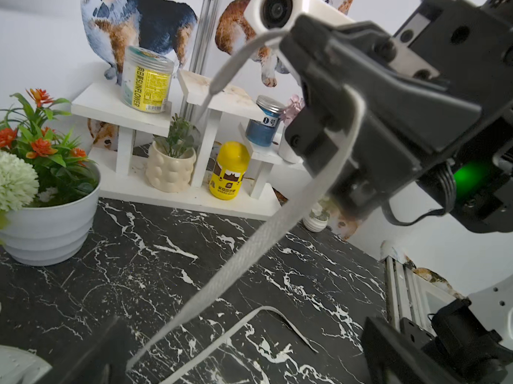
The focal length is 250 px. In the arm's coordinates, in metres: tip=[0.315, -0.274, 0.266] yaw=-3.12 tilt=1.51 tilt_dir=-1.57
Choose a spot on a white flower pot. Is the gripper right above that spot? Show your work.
White flower pot: at (49, 227)
Spot straight below the gripper: below the picture
Error right in the picture ≈ -0.189 m
Error up in the picture ≈ 0.177 m
Picture right, in the arm's axes = (cos(yaw), sin(yaw)) = (cos(-3.12), sin(-3.12)) = (-1.000, -0.022)
Picture up, in the arm's axes = (-sin(yaw), cos(yaw)) = (0.022, -1.000)
Move = error right × picture right + error up × picture up = -0.189 × (-1.000, -0.022) + 0.177 × (0.022, -1.000) = (0.193, -0.173) m
Target = tip + move = (0.315, -0.274) + (0.193, -0.173) = (0.508, -0.447) m
Length of the move = √(0.193² + (-0.173)²) = 0.259 m
Lined up (within 0.02 m)? 0.259 ≥ 0.02, so no
